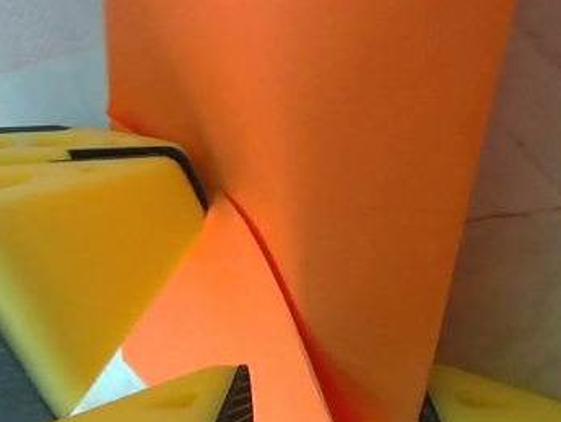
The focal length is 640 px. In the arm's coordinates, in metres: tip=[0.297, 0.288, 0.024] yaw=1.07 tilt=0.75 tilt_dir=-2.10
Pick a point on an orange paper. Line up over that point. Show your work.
Orange paper: at (324, 7)
Spot straight below the gripper: (373, 357)
Offset right in the image ≈ -0.010 m
Offset up in the image ≈ 0.053 m
Image right, in the arm's axes = (cos(yaw), sin(yaw)) = (cos(1.07), sin(1.07)) = (0.480, 0.877)
Image up, in the arm's axes = (-sin(yaw), cos(yaw)) = (-0.877, 0.480)
Move = offset right · image right + offset up · image up = -0.010 · (0.480, 0.877) + 0.053 · (-0.877, 0.480) = (-0.051, 0.017) m
Target = tip + move = (0.297, 0.288) + (-0.051, 0.017) = (0.246, 0.305) m
Length of the move = √((-0.051)² + 0.017²) = 0.054 m
Lined up already (within 0.02 m)? 0.054 ≥ 0.02, so no
